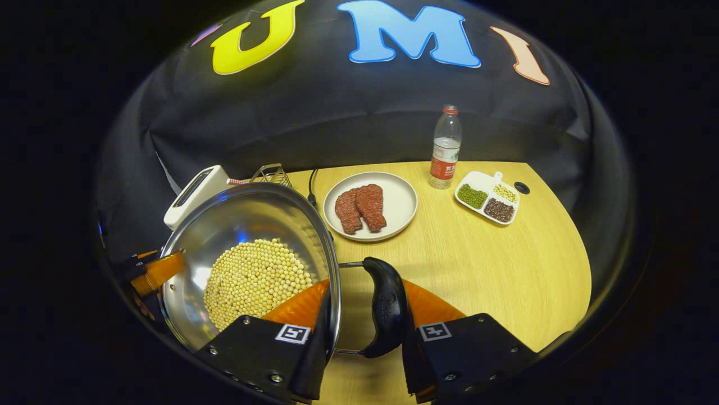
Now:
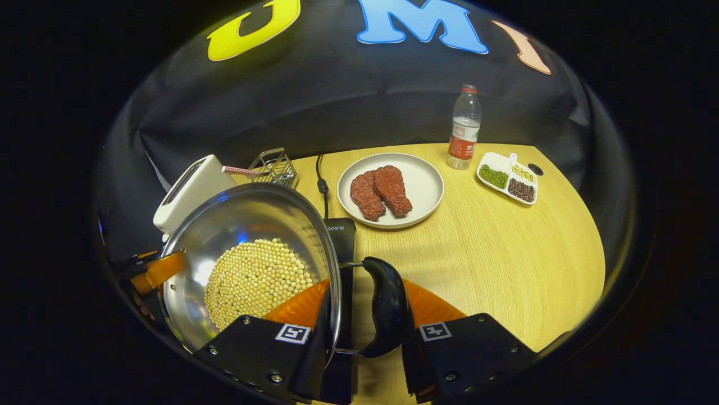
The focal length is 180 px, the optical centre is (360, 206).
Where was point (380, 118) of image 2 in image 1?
[369, 137]
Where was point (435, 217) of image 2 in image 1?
[406, 233]
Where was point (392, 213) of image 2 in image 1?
[368, 228]
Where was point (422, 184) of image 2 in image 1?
[399, 202]
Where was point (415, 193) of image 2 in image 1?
[391, 211]
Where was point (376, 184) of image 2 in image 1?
[356, 201]
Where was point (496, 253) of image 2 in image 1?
[461, 270]
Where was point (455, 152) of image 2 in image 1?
[435, 172]
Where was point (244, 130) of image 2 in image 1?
[247, 144]
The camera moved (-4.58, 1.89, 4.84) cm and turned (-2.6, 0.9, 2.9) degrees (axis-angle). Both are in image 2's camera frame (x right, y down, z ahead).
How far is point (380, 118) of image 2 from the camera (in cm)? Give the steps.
In image 1: (369, 137)
Lens distortion: too large to triangulate
Depth: about 41.6 cm
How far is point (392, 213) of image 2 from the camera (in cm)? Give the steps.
In image 1: (368, 228)
Lens distortion: small
With the camera's turn undone = (368, 228) rotated by (2.6, -0.9, -2.9) degrees = (366, 219)
Shift in x = 366 - 392 = -26 px
Pixels from centre = 366 - 360 = 6 px
Depth = (focal length * move right - pixels from centre * move ahead) / shift = (180 * (-4.58) - 6 * 4.84) / (-26) = (-824.4 - 29.04) / (-26) = -853.44 / (-26) = 32.8 cm
